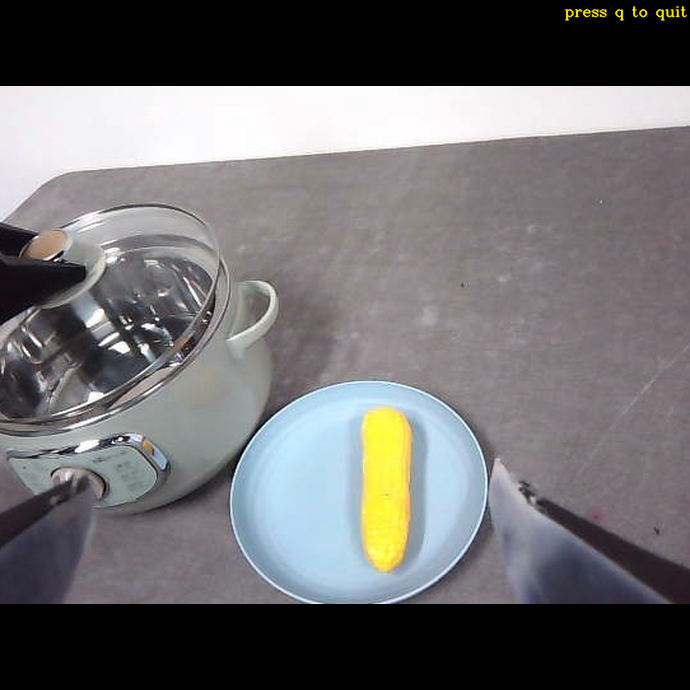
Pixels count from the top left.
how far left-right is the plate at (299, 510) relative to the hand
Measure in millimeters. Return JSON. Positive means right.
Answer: {"right_mm": 3}
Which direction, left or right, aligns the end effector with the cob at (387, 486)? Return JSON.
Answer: {"estimate": "right"}
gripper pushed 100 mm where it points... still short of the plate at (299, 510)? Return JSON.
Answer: {"estimate": true}
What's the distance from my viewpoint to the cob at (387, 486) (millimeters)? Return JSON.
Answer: {"estimate_mm": 415}
